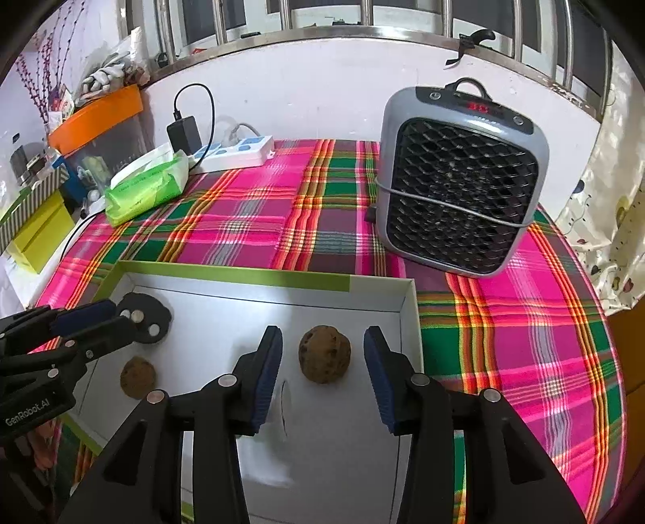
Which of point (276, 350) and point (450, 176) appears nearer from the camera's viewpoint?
point (276, 350)

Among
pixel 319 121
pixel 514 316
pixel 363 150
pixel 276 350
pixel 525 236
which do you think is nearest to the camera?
pixel 276 350

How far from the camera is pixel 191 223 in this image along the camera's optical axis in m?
0.24

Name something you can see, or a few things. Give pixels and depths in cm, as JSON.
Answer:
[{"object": "grey heater", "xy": [459, 181], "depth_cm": 12.5}]

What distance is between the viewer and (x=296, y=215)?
0.793 feet

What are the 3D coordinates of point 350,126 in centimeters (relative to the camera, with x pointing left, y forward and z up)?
(-5.5, 39.5, 26.1)

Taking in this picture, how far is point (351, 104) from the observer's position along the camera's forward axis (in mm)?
364

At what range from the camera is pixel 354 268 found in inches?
7.55

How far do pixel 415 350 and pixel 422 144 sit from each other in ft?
0.38

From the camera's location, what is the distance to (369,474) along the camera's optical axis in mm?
95

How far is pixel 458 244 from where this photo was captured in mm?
150

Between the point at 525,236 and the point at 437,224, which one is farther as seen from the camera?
the point at 525,236

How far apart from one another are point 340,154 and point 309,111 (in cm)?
13.3

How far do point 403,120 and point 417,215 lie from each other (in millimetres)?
63

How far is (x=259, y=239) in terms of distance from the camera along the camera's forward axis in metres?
0.22

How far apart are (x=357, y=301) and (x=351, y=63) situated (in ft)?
1.30

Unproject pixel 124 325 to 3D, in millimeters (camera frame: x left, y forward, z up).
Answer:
(119, 114, -34)

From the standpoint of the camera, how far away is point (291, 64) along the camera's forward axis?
322 millimetres
